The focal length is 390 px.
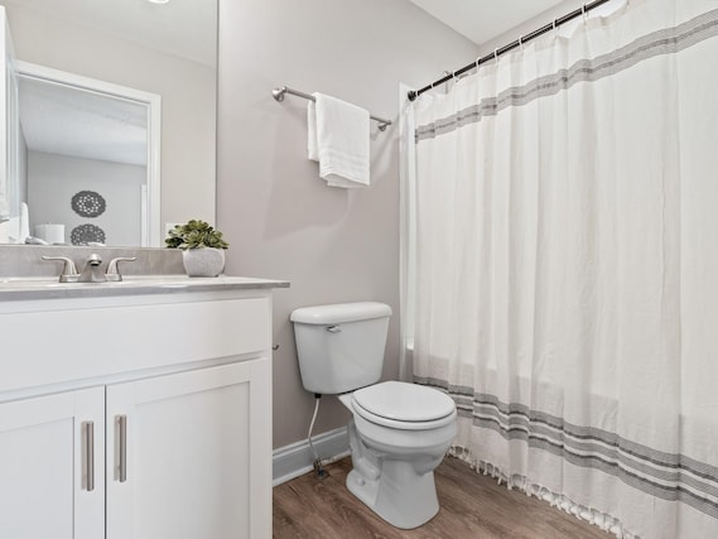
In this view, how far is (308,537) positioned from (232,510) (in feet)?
1.42

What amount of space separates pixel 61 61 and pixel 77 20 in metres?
0.15

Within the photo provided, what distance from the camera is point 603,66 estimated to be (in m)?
1.43

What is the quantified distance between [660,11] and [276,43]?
143 cm

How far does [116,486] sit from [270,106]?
1442 millimetres

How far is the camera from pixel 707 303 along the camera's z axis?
1.19 meters

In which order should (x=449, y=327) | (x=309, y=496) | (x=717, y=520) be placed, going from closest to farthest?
(x=717, y=520) → (x=309, y=496) → (x=449, y=327)

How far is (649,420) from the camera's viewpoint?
1302 millimetres

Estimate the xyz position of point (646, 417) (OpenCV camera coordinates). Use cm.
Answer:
(97, 50, 131)

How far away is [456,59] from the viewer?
97.1 inches

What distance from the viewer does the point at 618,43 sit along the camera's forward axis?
4.55ft

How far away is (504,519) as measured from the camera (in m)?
1.49

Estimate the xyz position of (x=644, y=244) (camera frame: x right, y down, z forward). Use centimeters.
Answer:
(97, -9, 132)

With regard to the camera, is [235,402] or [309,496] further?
[309,496]

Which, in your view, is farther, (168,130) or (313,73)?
(313,73)

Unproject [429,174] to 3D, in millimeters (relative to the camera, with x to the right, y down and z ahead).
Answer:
(381, -509, 2097)

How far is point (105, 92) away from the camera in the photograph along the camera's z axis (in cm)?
137

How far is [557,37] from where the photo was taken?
5.05ft

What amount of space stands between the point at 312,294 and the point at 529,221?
1.01 m

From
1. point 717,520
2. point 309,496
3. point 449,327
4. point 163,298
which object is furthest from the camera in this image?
point 449,327

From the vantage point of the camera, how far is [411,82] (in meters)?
2.23

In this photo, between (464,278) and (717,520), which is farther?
(464,278)

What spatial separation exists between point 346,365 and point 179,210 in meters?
0.93
